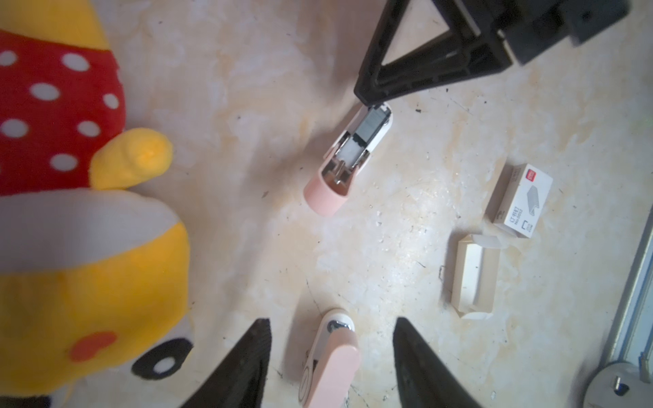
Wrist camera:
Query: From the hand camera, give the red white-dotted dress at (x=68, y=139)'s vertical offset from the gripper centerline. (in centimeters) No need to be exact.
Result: It's 6 cm up.
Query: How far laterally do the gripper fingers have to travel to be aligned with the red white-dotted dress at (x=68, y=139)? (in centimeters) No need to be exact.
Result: 13 cm left, approximately.
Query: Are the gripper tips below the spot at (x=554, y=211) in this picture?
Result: Yes.
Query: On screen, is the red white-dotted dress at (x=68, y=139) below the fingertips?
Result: No.
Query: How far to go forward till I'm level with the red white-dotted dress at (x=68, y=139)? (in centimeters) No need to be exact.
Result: 6 cm in the pointing direction.
